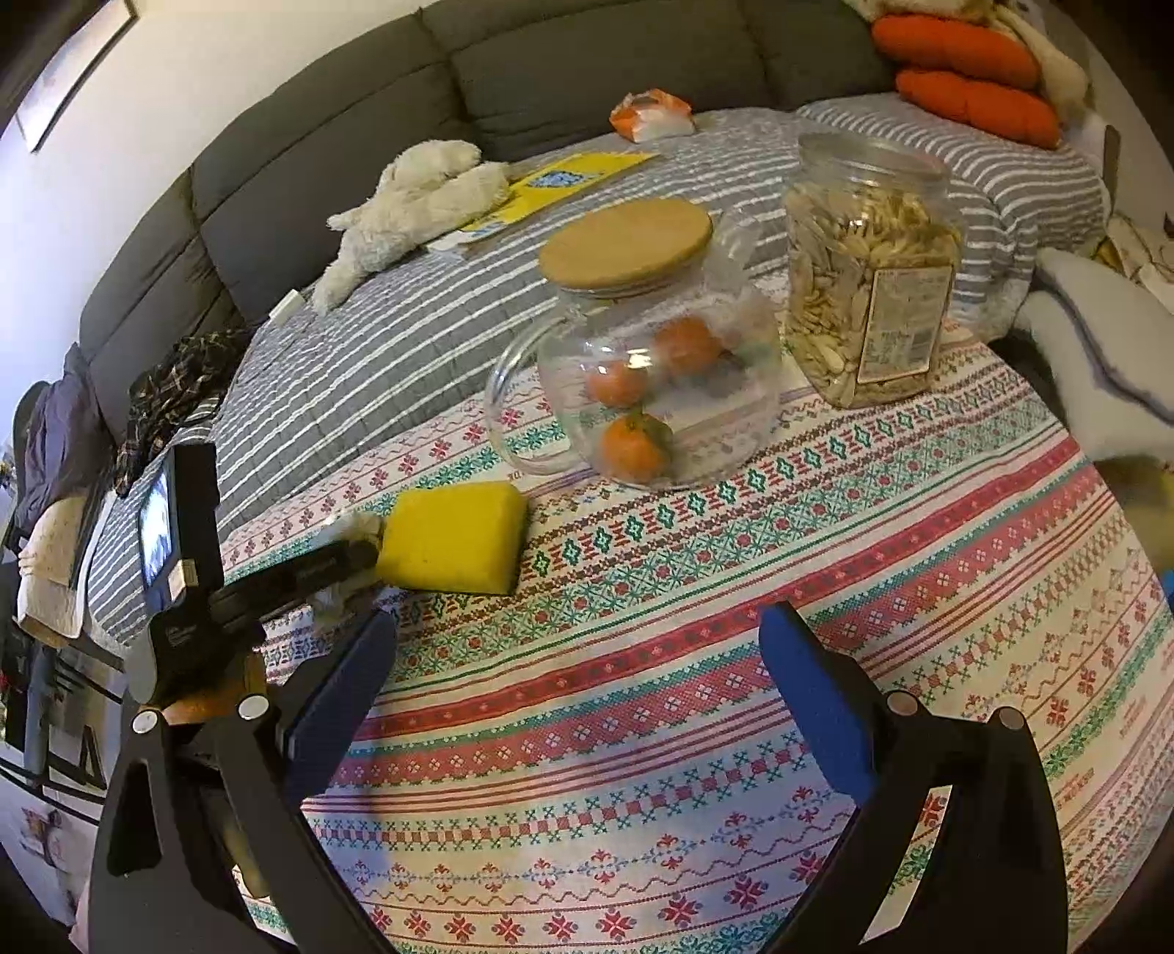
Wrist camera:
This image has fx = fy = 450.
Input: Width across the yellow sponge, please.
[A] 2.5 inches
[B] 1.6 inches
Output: A
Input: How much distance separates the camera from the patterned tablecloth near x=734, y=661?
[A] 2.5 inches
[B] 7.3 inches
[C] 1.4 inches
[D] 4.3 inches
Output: B
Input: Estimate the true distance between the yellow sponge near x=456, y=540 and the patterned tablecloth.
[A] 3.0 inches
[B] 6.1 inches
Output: B
